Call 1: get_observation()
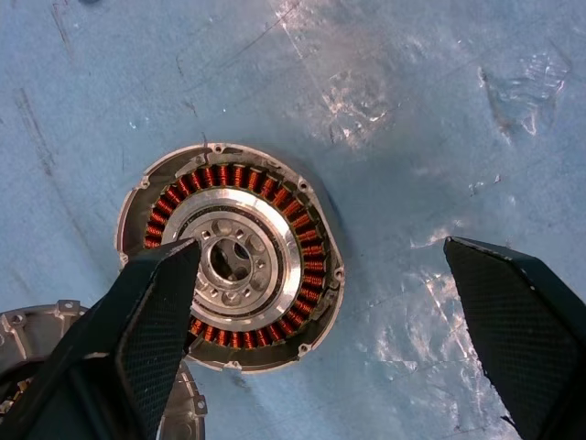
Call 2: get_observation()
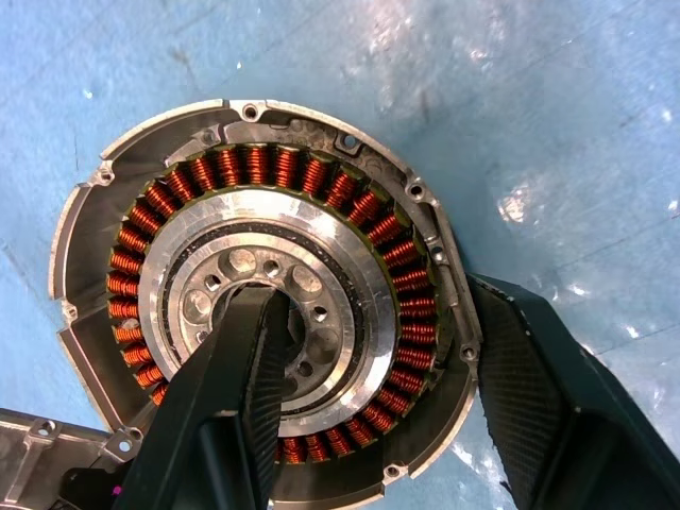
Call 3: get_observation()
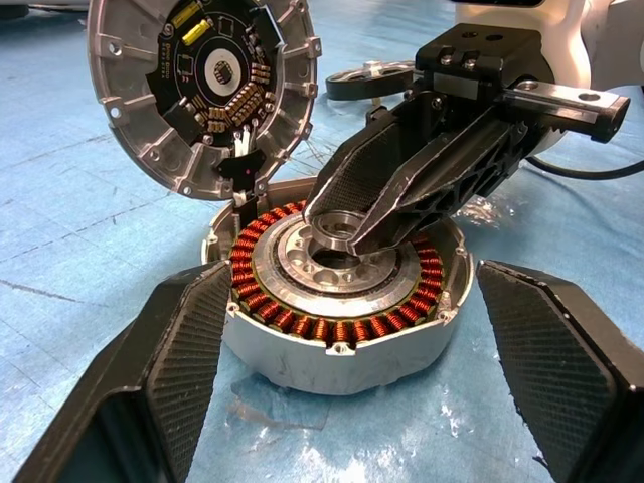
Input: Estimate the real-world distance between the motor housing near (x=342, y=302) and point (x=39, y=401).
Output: 3.8 inches
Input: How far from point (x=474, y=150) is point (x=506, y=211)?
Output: 4.0 inches
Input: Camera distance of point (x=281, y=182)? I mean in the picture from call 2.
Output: 3.6 inches
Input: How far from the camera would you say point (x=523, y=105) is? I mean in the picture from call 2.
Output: 3.6 inches
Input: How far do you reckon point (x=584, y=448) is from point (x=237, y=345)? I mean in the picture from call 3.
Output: 3.5 inches
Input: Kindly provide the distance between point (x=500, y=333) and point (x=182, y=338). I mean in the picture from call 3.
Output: 2.8 inches
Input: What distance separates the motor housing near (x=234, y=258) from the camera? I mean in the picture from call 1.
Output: 5.8 inches
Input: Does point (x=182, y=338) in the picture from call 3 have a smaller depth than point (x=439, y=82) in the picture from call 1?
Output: Yes
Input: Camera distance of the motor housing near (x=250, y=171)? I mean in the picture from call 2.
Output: 3.6 inches
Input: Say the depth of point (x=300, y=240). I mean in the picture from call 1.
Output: 5.3 inches
